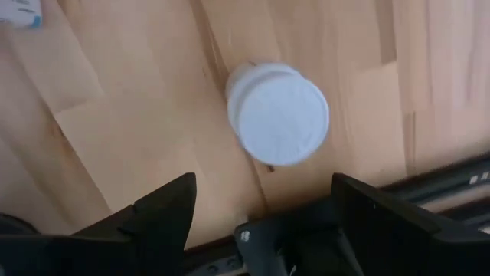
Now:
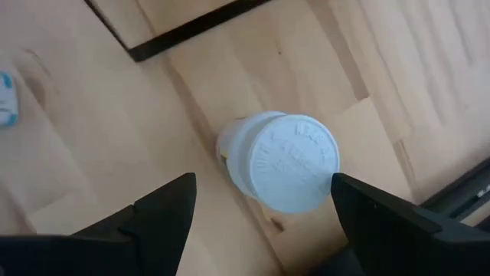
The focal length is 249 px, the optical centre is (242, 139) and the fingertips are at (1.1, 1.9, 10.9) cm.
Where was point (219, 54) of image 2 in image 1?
out of view
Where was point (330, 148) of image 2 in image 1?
[321, 114]
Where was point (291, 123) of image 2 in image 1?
[288, 86]
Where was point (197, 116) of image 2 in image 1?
[211, 49]
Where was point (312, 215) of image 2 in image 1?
[305, 163]
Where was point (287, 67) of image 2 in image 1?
[317, 14]
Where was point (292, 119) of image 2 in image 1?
[286, 82]
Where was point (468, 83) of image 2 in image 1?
out of view
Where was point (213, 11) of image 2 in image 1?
out of view
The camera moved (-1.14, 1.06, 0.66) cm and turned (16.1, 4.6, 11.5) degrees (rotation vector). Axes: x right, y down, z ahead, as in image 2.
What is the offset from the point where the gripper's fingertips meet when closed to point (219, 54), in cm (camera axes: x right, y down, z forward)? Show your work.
Match in image 1: out of view, so can't triangulate
Depth by eye: about 18.4 cm
Right of the camera = (x - centre x) * depth / focal length = (219 - 242) * 18.4 / 249 = -1.7 cm
Down from the camera = (y - centre y) * depth / focal length = (54 - 139) * 18.4 / 249 = -6.3 cm
Offset = (right, down, depth) - fingertips = (-1.7, -6.3, 18.4) - (1.1, 1.9, 10.9) = (-2.8, -8.2, 7.5) cm
Would closing now pinch that exact spot? no
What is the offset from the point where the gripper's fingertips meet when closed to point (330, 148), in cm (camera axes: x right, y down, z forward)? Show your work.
Match in image 1: (321, 114)
Lens distortion: small
Without the rotation = (321, 114) rotated by (-16.1, -4.6, -11.5) degrees = (300, 171)
Parallax in x = 300 - 330 = -30 px
Pixels from centre = 300 - 242 = 58 px
Depth = (focal length * move right - pixels from centre * move ahead) / parallax = (249 * (-1.14) - 58 * 0.66) / (-30) = (-283.86 - 38.28) / (-30) = -322.14 / (-30) = 10.7 cm
Right of the camera = (x - centre x) * depth / focal length = (330 - 242) * 10.7 / 249 = 3.8 cm
Down from the camera = (y - centre y) * depth / focal length = (148 - 139) * 10.7 / 249 = 0.4 cm
Offset = (right, down, depth) - fingertips = (3.8, 0.4, 10.7) - (1.1, 1.9, 10.9) = (2.7, -1.5, -0.2) cm
Would closing now pinch that exact spot? maybe
